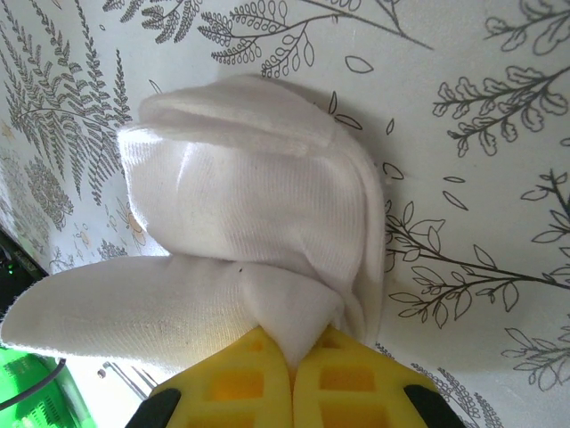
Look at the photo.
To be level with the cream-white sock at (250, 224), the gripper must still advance twelve millimetres.
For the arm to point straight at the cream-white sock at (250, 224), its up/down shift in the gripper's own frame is thirty-one millimetres up.
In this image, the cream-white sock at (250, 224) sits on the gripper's left.
